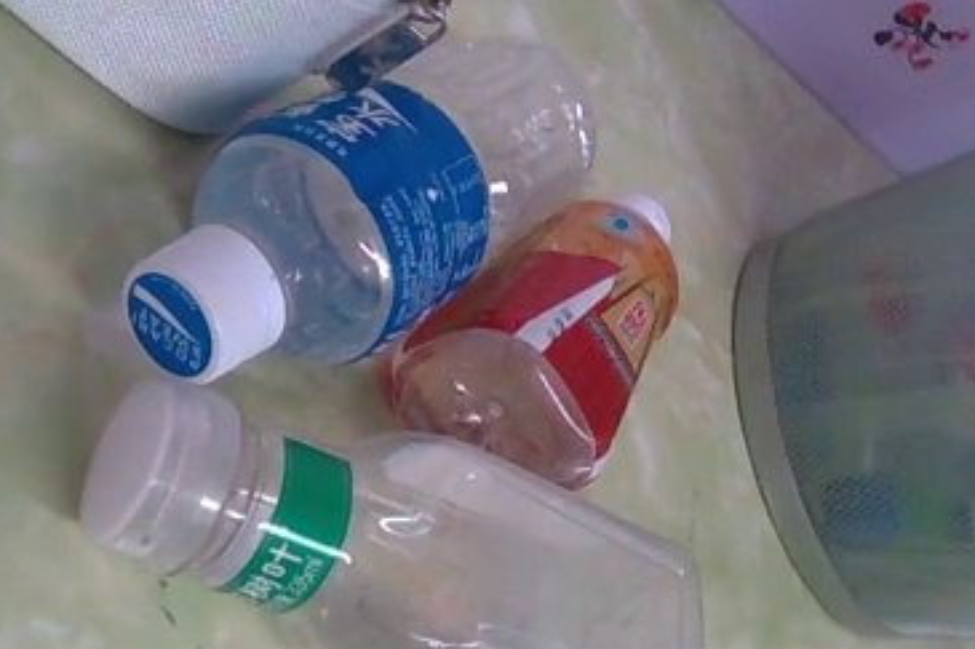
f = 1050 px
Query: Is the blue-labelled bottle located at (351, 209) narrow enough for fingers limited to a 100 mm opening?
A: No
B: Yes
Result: B
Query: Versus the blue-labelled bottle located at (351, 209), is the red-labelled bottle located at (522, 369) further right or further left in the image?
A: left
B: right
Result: B
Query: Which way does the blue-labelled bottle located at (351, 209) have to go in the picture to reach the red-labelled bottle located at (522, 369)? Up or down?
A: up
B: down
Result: B
